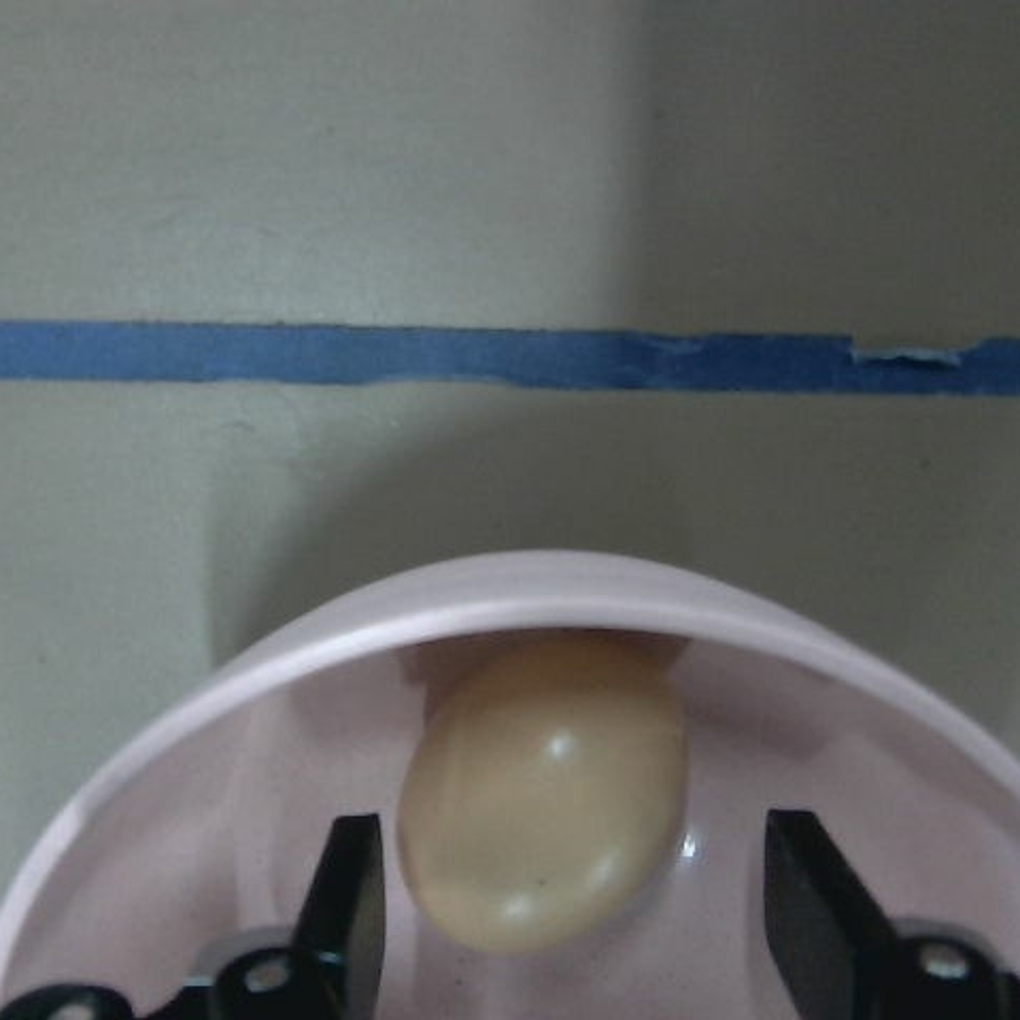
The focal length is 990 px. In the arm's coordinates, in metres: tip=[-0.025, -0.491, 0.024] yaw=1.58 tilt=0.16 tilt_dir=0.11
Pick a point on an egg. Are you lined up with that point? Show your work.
Egg: at (542, 797)
Where the gripper would land: (570, 867)
Offset right in the image: about -0.004 m
Offset up in the image: about 0.016 m
Image right, in the arm's axes = (cos(yaw), sin(yaw)) = (cos(1.58), sin(1.58)) = (-0.009, 1.000)
Image up, in the arm's axes = (-sin(yaw), cos(yaw)) = (-1.000, -0.009)
Move = offset right * image right + offset up * image up = -0.004 * (-0.009, 1.000) + 0.016 * (-1.000, -0.009) = (-0.016, -0.004) m
New position = tip + move = (-0.025, -0.491) + (-0.016, -0.004) = (-0.041, -0.495) m
Distance to move = sqrt((-0.016)^2 + (-0.004)^2) = 0.016 m
Lined up (within 0.02 m)? 0.016 < 0.02, so yes
